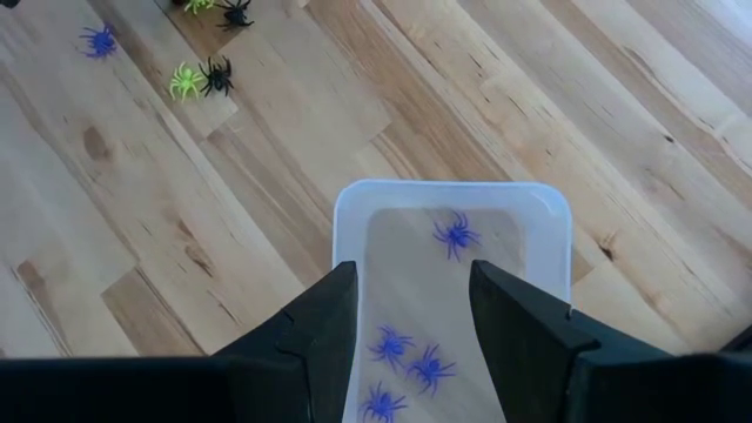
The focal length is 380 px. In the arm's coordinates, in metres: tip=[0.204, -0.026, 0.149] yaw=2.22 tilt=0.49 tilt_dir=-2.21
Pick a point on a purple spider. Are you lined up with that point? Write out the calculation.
Purple spider: at (455, 235)
Where the gripper would land: (432, 262)
Gap right in the image ≈ 0.015 m
Gap up in the image ≈ 0.019 m
Image right, in the arm's axes = (cos(yaw), sin(yaw)) = (cos(2.22), sin(2.22)) = (-0.605, 0.797)
Image up, in the arm's axes = (-sin(yaw), cos(yaw)) = (-0.797, -0.605)
Move = gap right × image right + gap up × image up = 0.015 × (-0.605, 0.797) + 0.019 × (-0.797, -0.605) = (-0.024, 0.000) m
Target = tip + move = (0.204, -0.026) + (-0.024, 0.000) = (0.180, -0.026) m
Length of the move = √((-0.024)² + 0.000²) = 0.024 m
Lined up (within 0.02 m)? 0.024 ≥ 0.02, so no
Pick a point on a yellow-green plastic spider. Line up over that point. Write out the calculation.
Yellow-green plastic spider: at (186, 76)
Where the gripper would land: (432, 262)
Gap right in the image ≈ -0.193 m
Gap up in the image ≈ 0.146 m
Image right, in the arm's axes = (cos(yaw), sin(yaw)) = (cos(2.22), sin(2.22)) = (-0.605, 0.797)
Image up, in the arm's axes = (-sin(yaw), cos(yaw)) = (-0.797, -0.605)
Move = gap right × image right + gap up × image up = -0.193 × (-0.605, 0.797) + 0.146 × (-0.797, -0.605) = (0.000, -0.242) m
Target = tip + move = (0.204, -0.026) + (0.000, -0.242) = (0.204, -0.268) m
Length of the move = √(0.000² + (-0.242)²) = 0.242 m
Lined up before moving (within 0.02 m)? 0.242 ≥ 0.02, so no
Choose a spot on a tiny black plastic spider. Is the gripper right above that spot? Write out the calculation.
Tiny black plastic spider: at (217, 76)
Where the gripper would land: (432, 262)
Gap right in the image ≈ -0.167 m
Gap up in the image ≈ 0.144 m
Image right, in the arm's axes = (cos(yaw), sin(yaw)) = (cos(2.22), sin(2.22)) = (-0.605, 0.797)
Image up, in the arm's axes = (-sin(yaw), cos(yaw)) = (-0.797, -0.605)
Move = gap right × image right + gap up × image up = -0.167 × (-0.605, 0.797) + 0.144 × (-0.797, -0.605) = (-0.014, -0.220) m
Target = tip + move = (0.204, -0.026) + (-0.014, -0.220) = (0.190, -0.246) m
Length of the move = √((-0.014)² + (-0.220)²) = 0.220 m
Lined up (within 0.02 m)? 0.220 ≥ 0.02, so no
